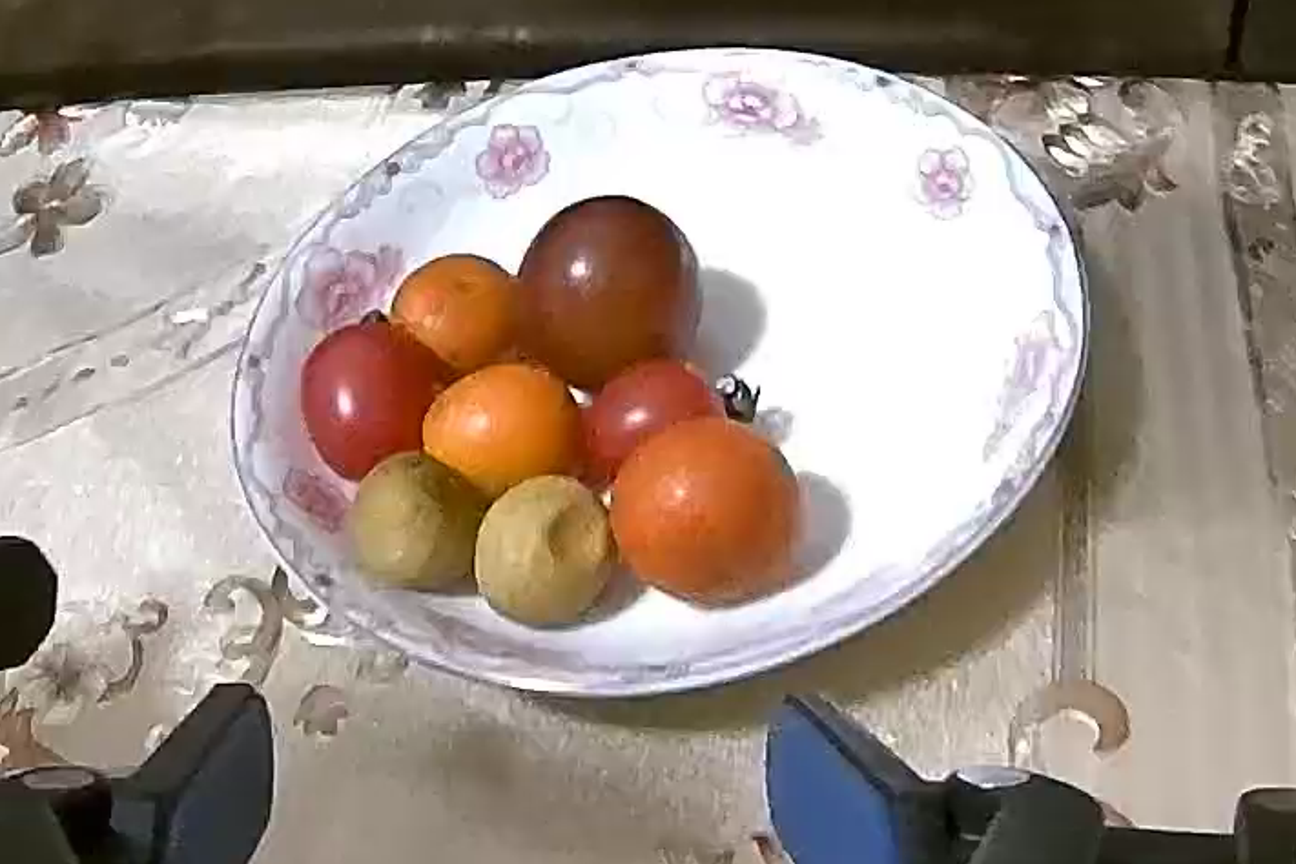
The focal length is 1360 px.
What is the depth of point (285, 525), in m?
0.26
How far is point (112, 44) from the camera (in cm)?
43.0
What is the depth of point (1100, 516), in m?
0.26
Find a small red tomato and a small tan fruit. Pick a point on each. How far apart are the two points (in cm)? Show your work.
Small red tomato: at (372, 383), depth ≈ 28.1 cm
Small tan fruit: at (544, 540), depth ≈ 24.9 cm
Difference across the image ≈ 4.6 cm
Depth difference = 28.1 − 24.9 = 3.2 cm
Distance = √(difference across the image² + depth difference²) = √(4.6² + 3.2²) = 5.6 cm
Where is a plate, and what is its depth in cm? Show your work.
Location: (888, 261)
Edge pixels: (240, 485), (1077, 262)
Size in the image = √((1077 − 240)² + (485 − 262)²) = 866 px
Actual size ≈ 17.7 cm
Distance = focal length × actual size / size in the image = 1360 × 17.7 / 866 = 27.8 cm
